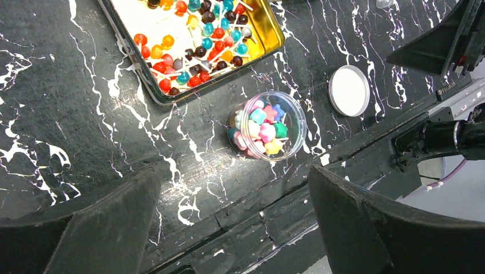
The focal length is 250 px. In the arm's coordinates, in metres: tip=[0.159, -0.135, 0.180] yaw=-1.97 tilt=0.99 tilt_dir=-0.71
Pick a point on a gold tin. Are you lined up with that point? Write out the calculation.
Gold tin: at (266, 31)
Spot straight below the gripper: (178, 159)
Error right in the picture ~ 0.104 m
Error up in the picture ~ 0.165 m
Picture right, in the arm's axes = (cos(yaw), sin(yaw)) = (cos(-1.97), sin(-1.97)) = (-0.389, -0.921)
Picture up, in the arm's axes = (-sin(yaw), cos(yaw)) = (0.921, -0.389)
Move = error right * picture right + error up * picture up = 0.104 * (-0.389, -0.921) + 0.165 * (0.921, -0.389) = (0.112, -0.160) m
New position = tip + move = (0.159, -0.135) + (0.112, -0.160) = (0.271, -0.295) m
Length of the move = sqrt(0.112**2 + (-0.160)**2) = 0.195 m
Lined up (within 0.02 m)? 0.195 >= 0.02, so no
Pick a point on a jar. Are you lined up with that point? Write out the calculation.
Jar: at (266, 120)
Spot straight below the gripper: (178, 159)
Error right in the picture ~ 0.103 m
Error up in the picture ~ 0.049 m
Picture right, in the arm's axes = (cos(yaw), sin(yaw)) = (cos(-1.97), sin(-1.97)) = (-0.389, -0.921)
Picture up, in the arm's axes = (-sin(yaw), cos(yaw)) = (0.921, -0.389)
Move = error right * picture right + error up * picture up = 0.103 * (-0.389, -0.921) + 0.049 * (0.921, -0.389) = (0.005, -0.114) m
New position = tip + move = (0.159, -0.135) + (0.005, -0.114) = (0.164, -0.249) m
Length of the move = sqrt(0.005**2 + (-0.114)**2) = 0.114 m
Lined up (within 0.02 m)? 0.114 >= 0.02, so no
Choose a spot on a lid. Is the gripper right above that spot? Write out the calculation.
Lid: at (349, 91)
Spot straight below the gripper: (178, 159)
Error right in the picture ~ 0.281 m
Error up in the picture ~ 0.110 m
Picture right, in the arm's axes = (cos(yaw), sin(yaw)) = (cos(-1.97), sin(-1.97)) = (-0.389, -0.921)
Picture up, in the arm's axes = (-sin(yaw), cos(yaw)) = (0.921, -0.389)
Move = error right * picture right + error up * picture up = 0.281 * (-0.389, -0.921) + 0.110 * (0.921, -0.389) = (-0.008, -0.302) m
New position = tip + move = (0.159, -0.135) + (-0.008, -0.302) = (0.151, -0.437) m
Length of the move = sqrt((-0.008)**2 + (-0.302)**2) = 0.302 m
Lined up (within 0.02 m)? 0.302 >= 0.02, so no
